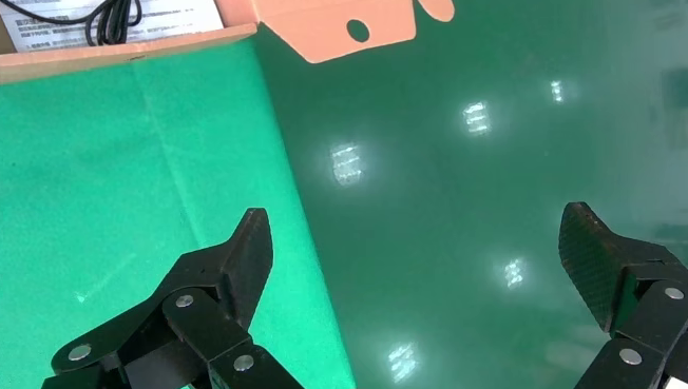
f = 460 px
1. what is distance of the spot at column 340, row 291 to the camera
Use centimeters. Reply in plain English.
From where the picture was taken, the spot at column 340, row 291 is about 49.0 cm away.
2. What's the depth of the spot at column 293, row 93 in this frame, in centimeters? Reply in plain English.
The camera sees the spot at column 293, row 93 at a depth of 45.3 cm.
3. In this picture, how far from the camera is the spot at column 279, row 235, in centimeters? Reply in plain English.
The scene depth at the spot at column 279, row 235 is 44.5 cm.
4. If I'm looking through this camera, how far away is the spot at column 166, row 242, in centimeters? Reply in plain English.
In camera coordinates, the spot at column 166, row 242 has a depth of 38.4 cm.
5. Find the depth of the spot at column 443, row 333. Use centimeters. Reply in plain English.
The estimated depth of the spot at column 443, row 333 from the camera is 59.5 cm.
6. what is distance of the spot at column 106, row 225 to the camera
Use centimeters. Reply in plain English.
The distance between the lens and the spot at column 106, row 225 is 35.9 cm.
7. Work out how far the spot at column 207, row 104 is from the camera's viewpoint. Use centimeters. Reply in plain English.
The distance between the lens and the spot at column 207, row 104 is 40.2 cm.
